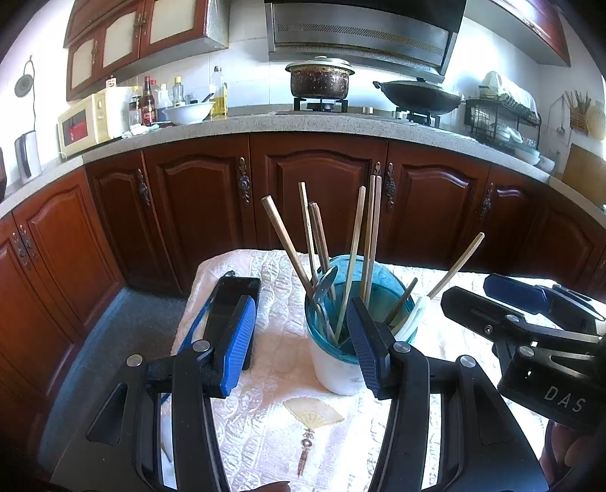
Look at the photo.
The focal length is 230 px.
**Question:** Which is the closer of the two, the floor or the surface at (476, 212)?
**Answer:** surface at (476, 212)

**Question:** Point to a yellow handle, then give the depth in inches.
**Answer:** Not in the image

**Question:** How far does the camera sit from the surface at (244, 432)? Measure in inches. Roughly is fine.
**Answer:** 8

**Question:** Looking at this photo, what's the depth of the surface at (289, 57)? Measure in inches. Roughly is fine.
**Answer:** 33

